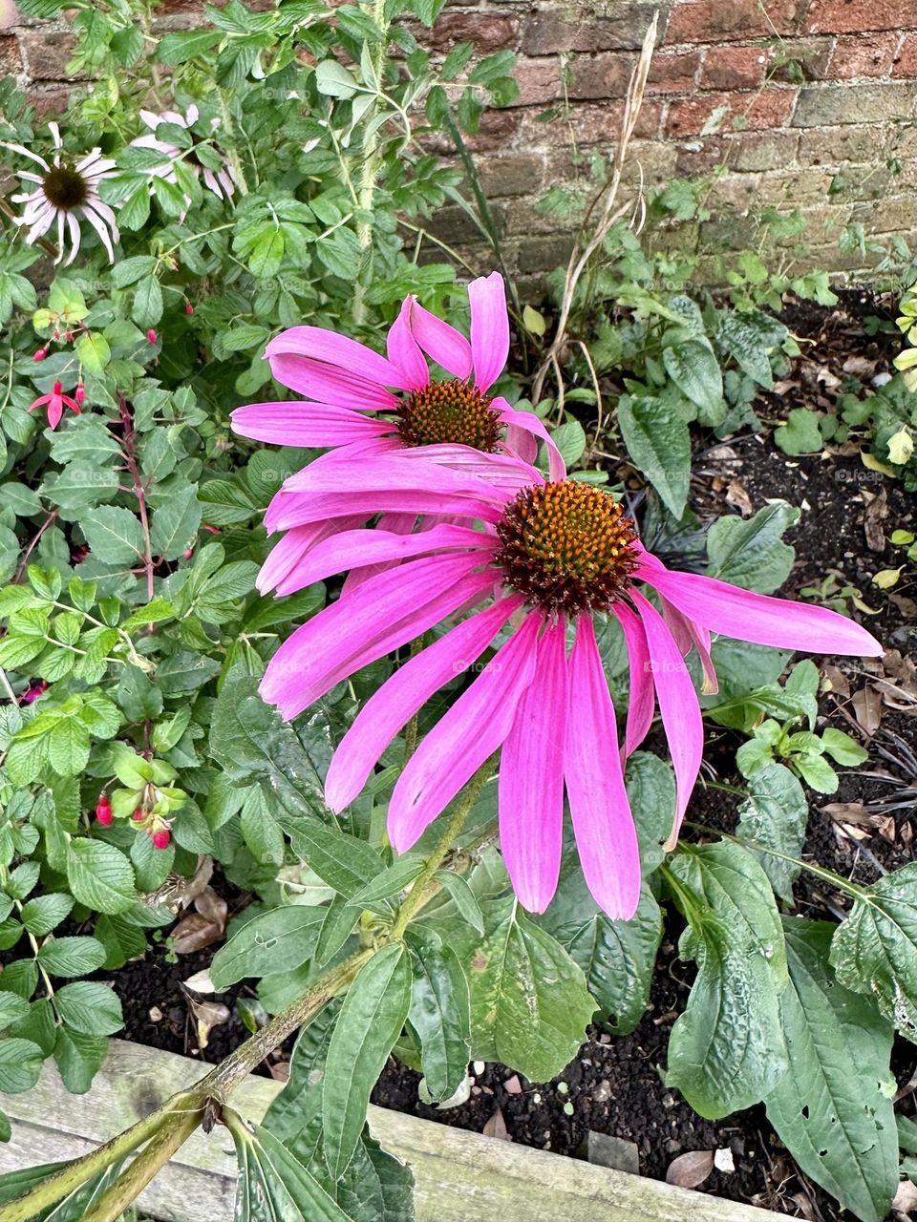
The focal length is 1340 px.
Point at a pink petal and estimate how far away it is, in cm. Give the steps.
Pixel: (599, 784)
Endpoints: (580, 620), (616, 917)
Apparent size = sqrt((616 - 580)^2 + (917 - 620)^2) = 299 px
Real size ≈ 5.9 cm
Distance = focal length * real size / apparent size = 1340 * 5.9 / 299 = 26.4 cm
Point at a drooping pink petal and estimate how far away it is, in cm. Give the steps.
Pixel: (537, 779)
Endpoints: (527, 908), (554, 624)
Apparent size = sqrt((554 - 527)^2 + (908 - 624)^2) = 285 px
Real size ≈ 5.7 cm
Distance = focal length * real size / apparent size = 1340 * 5.7 / 285 = 26.8 cm
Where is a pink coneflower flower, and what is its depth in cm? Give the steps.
Pixel: (529, 670)
Endpoints: (300, 577), (872, 655)
Apparent size = sqrt((872 - 300)^2 + (655 - 577)^2) = 577 px
Real size ≈ 12.0 cm
Distance = focal length * real size / apparent size = 1340 * 12.0 / 577 = 27.9 cm
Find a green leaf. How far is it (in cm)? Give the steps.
Pixel: (728, 981)
Endpoints: (725, 842), (728, 1113)
Apparent size = sqrt((728 - 725)^2 + (1113 - 842)^2) = 271 px
Real size ≈ 8.2 cm
Distance = focal length * real size / apparent size = 1340 * 8.2 / 271 = 40.5 cm
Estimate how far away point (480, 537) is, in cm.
30.2
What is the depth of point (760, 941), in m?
0.391
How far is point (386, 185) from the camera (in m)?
0.422
